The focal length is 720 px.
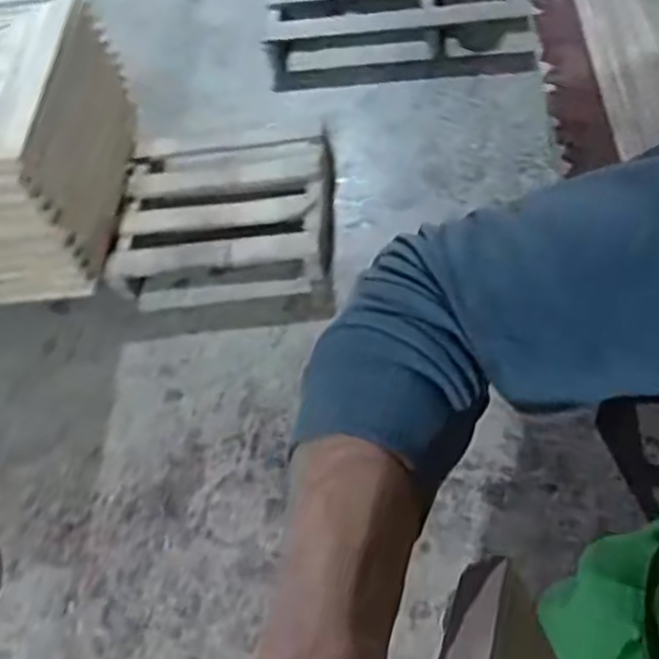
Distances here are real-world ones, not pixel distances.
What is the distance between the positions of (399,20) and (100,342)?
4.130 ft

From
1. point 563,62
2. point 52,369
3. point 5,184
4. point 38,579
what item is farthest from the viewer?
point 52,369

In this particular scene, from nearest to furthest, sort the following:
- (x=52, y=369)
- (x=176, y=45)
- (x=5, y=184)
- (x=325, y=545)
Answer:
(x=325, y=545)
(x=5, y=184)
(x=52, y=369)
(x=176, y=45)

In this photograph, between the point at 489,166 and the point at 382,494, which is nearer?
the point at 382,494

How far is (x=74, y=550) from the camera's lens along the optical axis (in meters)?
1.613

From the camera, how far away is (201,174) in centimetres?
196.3

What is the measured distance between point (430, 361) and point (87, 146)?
173.5 cm

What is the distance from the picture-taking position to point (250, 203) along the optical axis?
187.9cm

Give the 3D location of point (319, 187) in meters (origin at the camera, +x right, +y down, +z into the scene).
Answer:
(-0.023, -0.369, 1.821)

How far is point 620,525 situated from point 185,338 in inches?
42.47

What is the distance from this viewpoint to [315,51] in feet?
7.116

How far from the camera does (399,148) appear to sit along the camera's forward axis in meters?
2.029

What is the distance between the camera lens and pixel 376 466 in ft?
0.840

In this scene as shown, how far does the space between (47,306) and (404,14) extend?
1299mm

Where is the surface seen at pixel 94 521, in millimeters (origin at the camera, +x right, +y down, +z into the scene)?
(-487, 391, 1629)

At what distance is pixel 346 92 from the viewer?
2.091 meters

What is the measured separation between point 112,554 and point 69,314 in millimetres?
607

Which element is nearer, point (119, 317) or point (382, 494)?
point (382, 494)

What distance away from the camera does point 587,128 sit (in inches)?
37.56

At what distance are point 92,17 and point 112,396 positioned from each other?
953mm

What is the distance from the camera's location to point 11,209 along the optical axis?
1503 mm

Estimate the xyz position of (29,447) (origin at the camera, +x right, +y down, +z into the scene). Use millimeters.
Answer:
(-686, 259, 1781)

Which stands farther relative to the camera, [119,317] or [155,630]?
[119,317]
